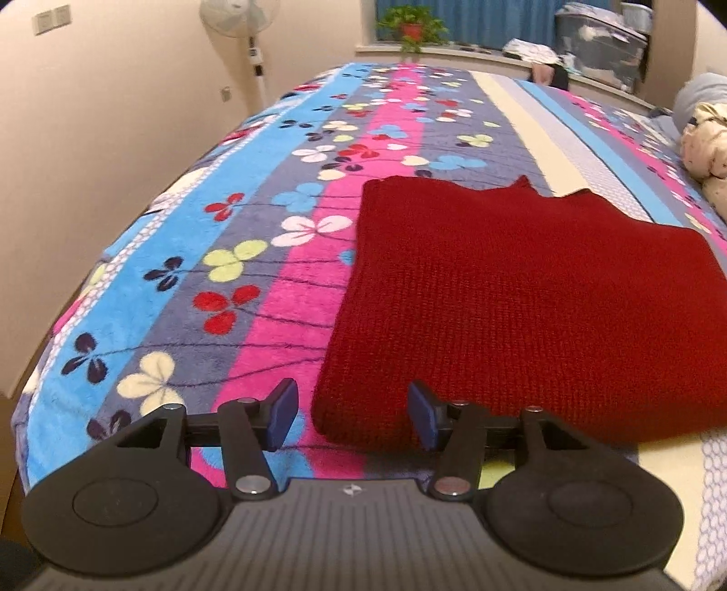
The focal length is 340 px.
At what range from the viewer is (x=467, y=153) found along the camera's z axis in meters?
0.509

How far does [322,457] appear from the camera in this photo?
0.648ft

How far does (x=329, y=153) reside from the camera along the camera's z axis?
1.686 ft

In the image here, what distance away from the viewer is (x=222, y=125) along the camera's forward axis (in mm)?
1719

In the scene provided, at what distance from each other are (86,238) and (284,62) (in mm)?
1505

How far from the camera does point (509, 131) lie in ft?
1.998

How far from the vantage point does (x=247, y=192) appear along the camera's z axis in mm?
429

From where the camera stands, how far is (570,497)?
0.160ft

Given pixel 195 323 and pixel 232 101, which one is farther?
pixel 232 101

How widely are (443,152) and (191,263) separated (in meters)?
0.424

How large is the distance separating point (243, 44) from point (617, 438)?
2.232 metres

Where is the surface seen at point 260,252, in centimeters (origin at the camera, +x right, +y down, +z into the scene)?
(-9.8, -5.3, 33.6)

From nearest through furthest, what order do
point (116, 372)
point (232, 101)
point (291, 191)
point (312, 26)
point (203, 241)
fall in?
point (116, 372) → point (203, 241) → point (291, 191) → point (312, 26) → point (232, 101)

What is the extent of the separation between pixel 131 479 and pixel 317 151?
553mm

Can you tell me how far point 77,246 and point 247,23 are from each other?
4.676ft

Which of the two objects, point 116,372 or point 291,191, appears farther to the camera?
point 291,191

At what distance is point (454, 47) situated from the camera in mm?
1615

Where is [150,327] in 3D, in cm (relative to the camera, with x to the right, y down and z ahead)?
(-18.9, 2.1, 27.0)

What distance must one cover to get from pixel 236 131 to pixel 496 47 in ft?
7.530

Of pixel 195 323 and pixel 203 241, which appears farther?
pixel 203 241

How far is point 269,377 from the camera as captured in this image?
0.775 ft

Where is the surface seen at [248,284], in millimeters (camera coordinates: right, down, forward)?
(-99, -19, 303)

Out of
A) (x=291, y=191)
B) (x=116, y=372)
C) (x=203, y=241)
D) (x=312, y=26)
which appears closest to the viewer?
(x=116, y=372)
